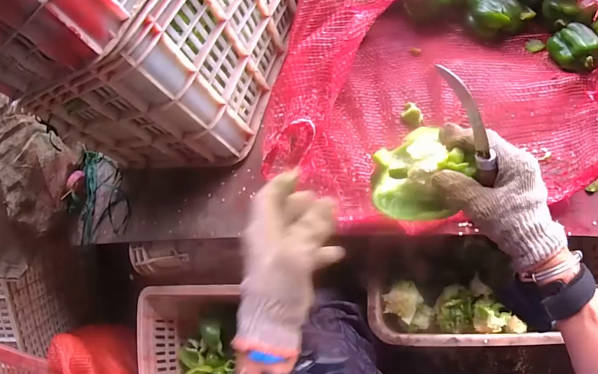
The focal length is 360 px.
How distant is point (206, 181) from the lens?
559 millimetres

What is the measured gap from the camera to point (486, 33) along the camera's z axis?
1.545 feet

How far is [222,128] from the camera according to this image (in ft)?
1.59

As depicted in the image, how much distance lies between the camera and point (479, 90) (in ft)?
1.42

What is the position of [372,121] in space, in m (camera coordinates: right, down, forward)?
(0.095, -0.091, 0.489)

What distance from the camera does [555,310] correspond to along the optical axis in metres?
0.23

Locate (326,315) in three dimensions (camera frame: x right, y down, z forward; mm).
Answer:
(26, 135, 369)

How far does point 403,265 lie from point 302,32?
1.237ft

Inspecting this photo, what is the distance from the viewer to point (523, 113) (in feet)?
1.33

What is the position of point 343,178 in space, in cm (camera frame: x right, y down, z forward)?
(5.7, -1.1, 46.0)

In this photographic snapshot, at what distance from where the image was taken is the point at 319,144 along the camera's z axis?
468 millimetres

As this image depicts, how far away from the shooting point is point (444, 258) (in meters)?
0.48

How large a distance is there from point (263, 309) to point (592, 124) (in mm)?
470

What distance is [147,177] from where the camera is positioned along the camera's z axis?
0.62m
